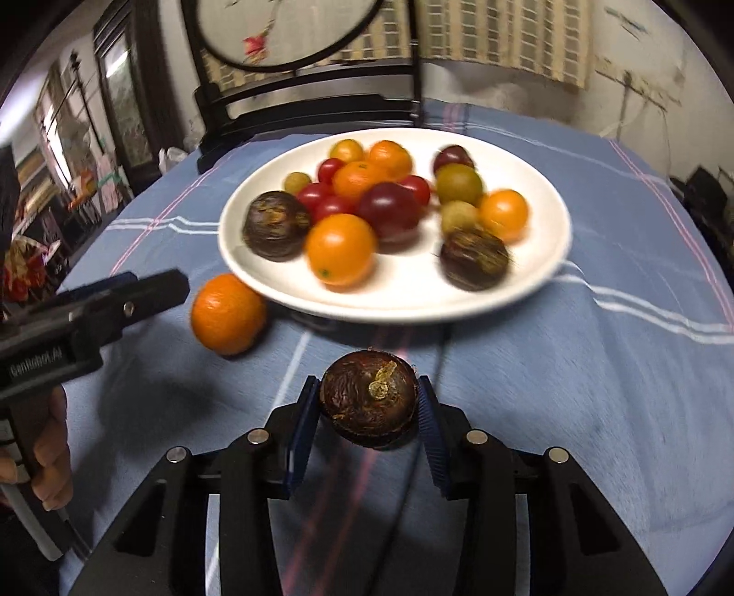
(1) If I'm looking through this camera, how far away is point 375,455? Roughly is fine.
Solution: 0.11 m.
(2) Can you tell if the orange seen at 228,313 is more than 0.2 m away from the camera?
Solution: No.
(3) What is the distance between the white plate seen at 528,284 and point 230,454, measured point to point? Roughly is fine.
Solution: 0.13 m.
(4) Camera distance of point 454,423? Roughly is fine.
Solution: 0.09 m.
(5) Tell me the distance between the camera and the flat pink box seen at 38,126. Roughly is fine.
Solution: This photo doesn't show any flat pink box.
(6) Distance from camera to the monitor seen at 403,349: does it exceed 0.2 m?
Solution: I'd need a view that shows the monitor, and this one doesn't.
